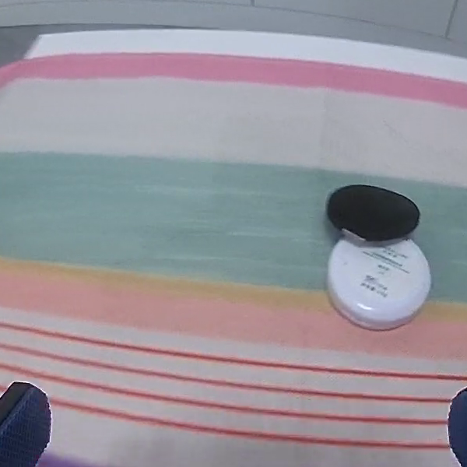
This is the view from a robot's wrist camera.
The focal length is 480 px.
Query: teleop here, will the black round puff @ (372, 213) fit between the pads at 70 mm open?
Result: Yes.
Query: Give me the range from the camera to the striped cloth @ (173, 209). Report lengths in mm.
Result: Around 288 mm.
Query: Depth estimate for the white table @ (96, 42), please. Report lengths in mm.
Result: Around 383 mm.
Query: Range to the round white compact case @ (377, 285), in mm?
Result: Around 242 mm.
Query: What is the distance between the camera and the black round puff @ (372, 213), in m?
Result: Around 0.260 m.
